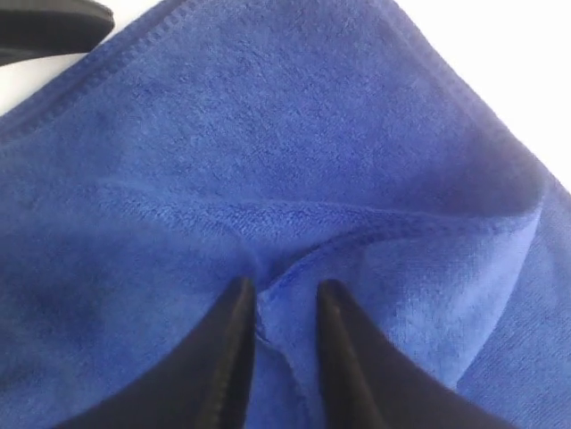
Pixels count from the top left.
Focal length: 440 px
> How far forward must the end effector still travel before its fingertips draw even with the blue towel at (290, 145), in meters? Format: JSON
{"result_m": 0.066}
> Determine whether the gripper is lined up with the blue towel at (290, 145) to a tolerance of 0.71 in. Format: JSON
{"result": false}
